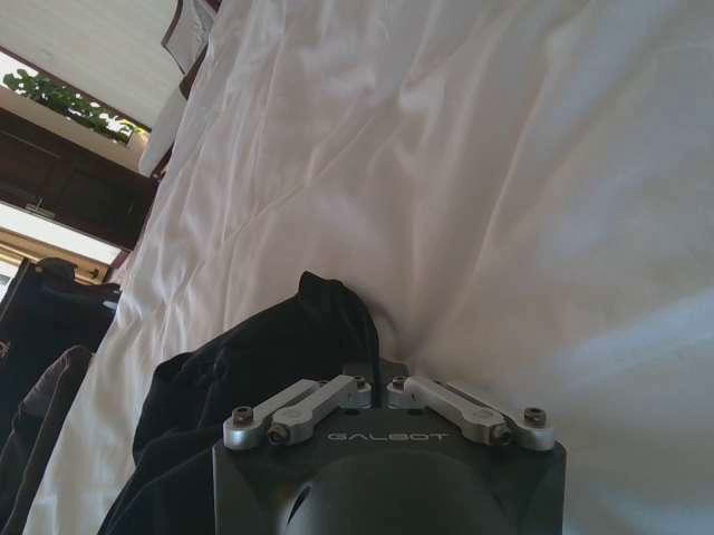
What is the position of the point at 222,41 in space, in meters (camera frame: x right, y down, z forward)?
(-0.270, -0.481, 0.904)

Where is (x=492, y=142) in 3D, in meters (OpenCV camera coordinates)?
(0.065, -0.060, 0.201)

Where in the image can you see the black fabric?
(280,369)

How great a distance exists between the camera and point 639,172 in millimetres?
144

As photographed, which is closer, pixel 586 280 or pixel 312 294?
pixel 586 280

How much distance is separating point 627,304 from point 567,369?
0.027 m

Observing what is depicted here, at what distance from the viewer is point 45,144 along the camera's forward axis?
13.416 ft

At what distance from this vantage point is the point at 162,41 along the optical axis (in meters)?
3.292

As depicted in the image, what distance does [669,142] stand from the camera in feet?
0.461

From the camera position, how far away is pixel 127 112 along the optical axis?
12.723 feet

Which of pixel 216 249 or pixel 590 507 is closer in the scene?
pixel 590 507

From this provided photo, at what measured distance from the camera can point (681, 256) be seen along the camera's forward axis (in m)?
0.126

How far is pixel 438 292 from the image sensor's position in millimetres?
195

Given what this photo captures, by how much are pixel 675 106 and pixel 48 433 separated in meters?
0.755

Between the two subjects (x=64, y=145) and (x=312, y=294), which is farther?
(x=64, y=145)

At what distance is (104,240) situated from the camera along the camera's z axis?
13.974 ft

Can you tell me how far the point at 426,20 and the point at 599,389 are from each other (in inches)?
10.36
